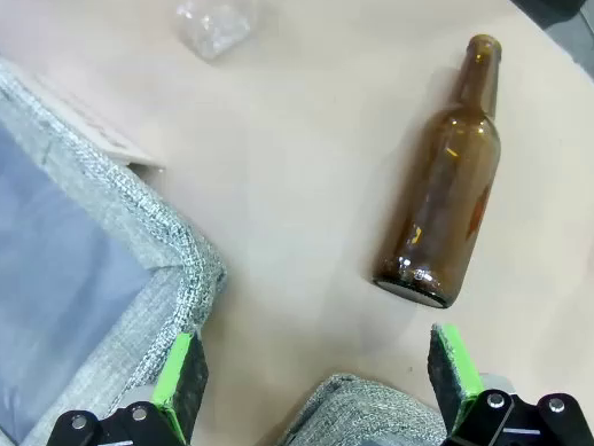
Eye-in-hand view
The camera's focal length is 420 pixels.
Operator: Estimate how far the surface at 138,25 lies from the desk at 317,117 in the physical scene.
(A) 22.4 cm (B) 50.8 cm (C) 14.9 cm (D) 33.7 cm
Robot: C
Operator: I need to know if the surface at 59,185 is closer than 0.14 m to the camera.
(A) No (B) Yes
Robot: A
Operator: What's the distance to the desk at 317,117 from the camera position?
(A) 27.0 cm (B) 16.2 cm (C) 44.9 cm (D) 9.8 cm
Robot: A
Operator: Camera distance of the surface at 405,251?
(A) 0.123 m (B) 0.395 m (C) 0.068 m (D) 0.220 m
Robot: D
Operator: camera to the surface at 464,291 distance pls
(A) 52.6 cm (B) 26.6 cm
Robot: B
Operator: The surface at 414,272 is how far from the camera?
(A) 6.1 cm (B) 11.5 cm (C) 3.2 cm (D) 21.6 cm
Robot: D
